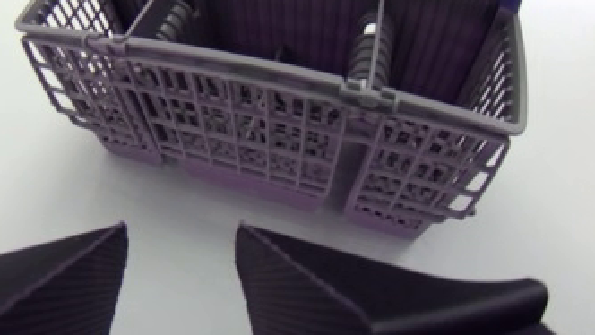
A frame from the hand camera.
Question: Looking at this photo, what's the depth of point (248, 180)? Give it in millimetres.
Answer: 229

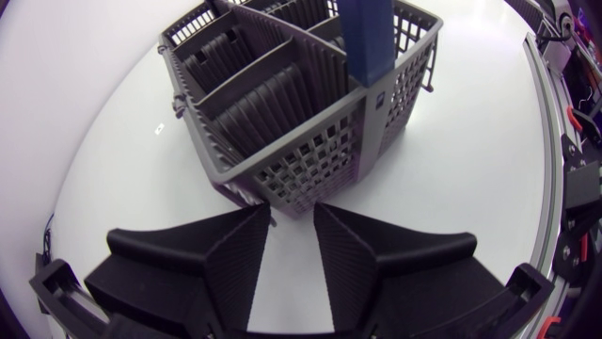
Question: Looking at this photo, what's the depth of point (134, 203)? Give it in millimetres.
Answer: 233

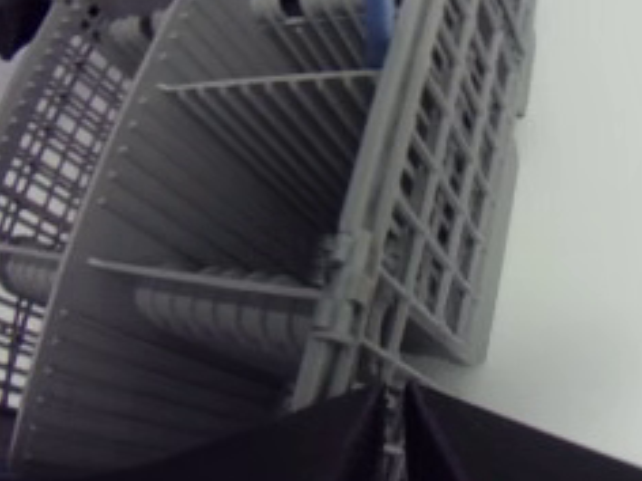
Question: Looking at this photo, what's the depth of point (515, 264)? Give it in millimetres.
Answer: 213

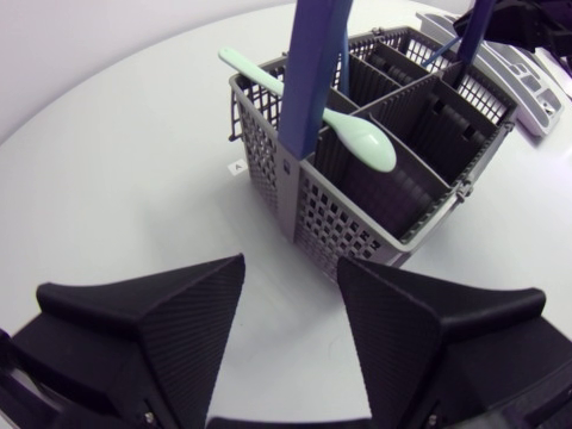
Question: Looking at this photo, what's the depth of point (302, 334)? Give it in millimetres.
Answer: 200

